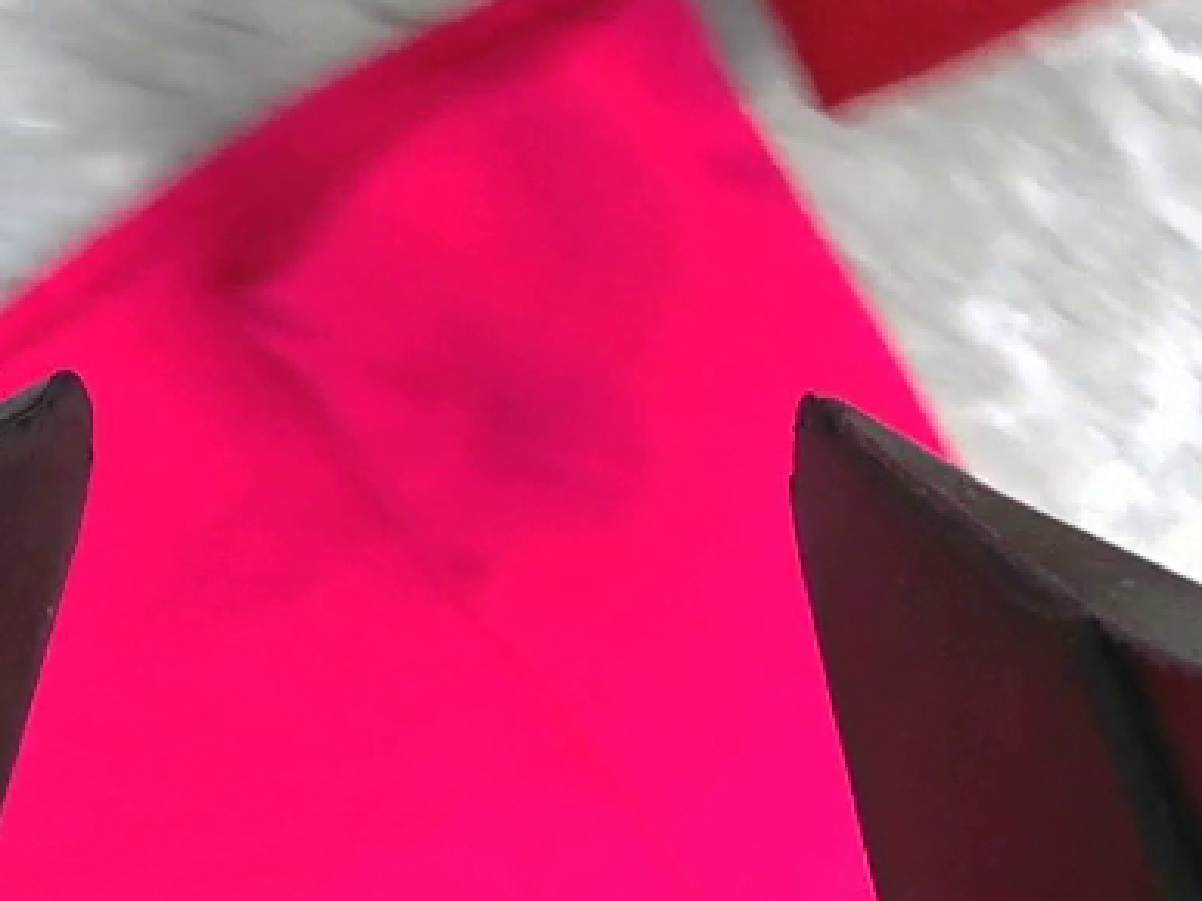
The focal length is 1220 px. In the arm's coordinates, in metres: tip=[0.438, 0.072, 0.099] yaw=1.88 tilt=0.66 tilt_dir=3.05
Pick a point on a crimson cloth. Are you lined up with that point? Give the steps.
Crimson cloth: pixel (433, 706)
Spot straight below the gripper: (333, 250)
Gap right in the picture ≈ 0.019 m
Gap up in the picture ≈ -0.106 m
Picture right, in the arm's axes = (cos(yaw), sin(yaw)) = (cos(1.88), sin(1.88)) = (-0.304, 0.953)
Picture up, in the arm's axes = (-sin(yaw), cos(yaw)) = (-0.953, -0.304)
Move = gap right × picture right + gap up × picture up = 0.019 × (-0.304, 0.953) + (-0.106) × (-0.953, -0.304) = (0.095, 0.050) m
Goal = tip + move = (0.438, 0.072) + (0.095, 0.050) = (0.533, 0.122) m
Length of the move = √(0.095² + 0.050²) = 0.107 m
Lined up (within 0.02 m)? 0.107 ≥ 0.02, so no
